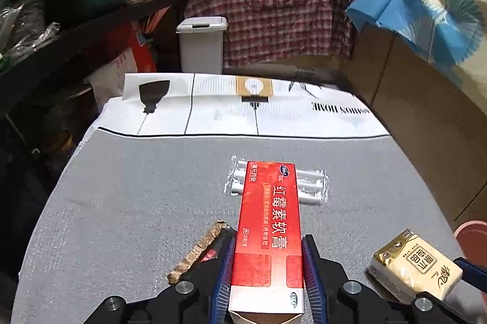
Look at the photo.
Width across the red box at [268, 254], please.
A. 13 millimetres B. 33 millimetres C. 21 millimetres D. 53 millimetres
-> B
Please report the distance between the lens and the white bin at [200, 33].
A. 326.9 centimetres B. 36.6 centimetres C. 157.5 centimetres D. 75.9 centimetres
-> D
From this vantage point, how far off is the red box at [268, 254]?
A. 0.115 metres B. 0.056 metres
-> A
